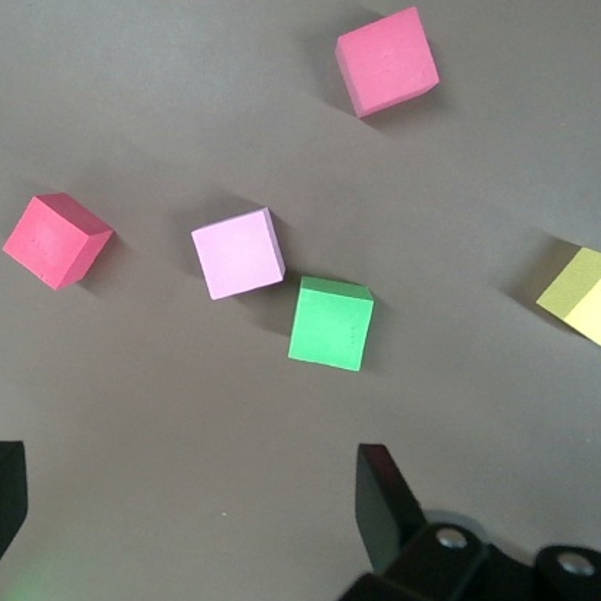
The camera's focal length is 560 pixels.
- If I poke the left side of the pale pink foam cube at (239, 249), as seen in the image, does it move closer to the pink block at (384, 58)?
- Yes
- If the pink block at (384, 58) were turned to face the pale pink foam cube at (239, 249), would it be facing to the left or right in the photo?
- Left
